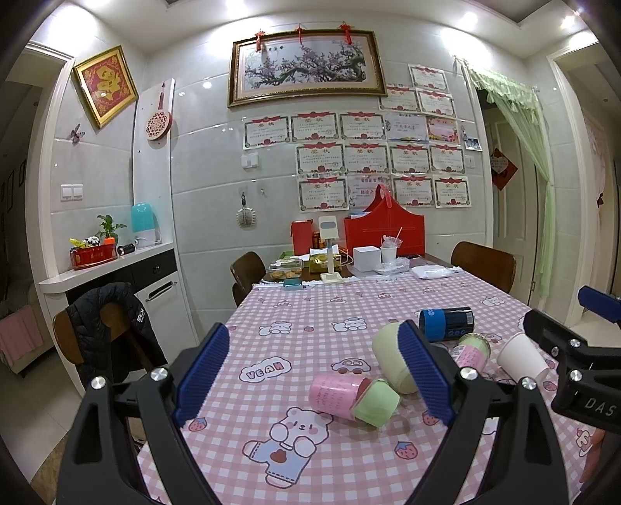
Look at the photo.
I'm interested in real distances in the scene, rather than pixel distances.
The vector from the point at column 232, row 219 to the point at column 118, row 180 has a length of 0.90 metres.
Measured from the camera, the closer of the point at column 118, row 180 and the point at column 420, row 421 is the point at column 420, row 421.
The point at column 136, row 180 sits 1.27 metres from the camera.
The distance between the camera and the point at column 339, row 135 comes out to 1.25 metres.
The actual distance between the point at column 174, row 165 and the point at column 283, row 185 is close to 0.77 metres.
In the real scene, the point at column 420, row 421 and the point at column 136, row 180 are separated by 1.89 metres, point to point.
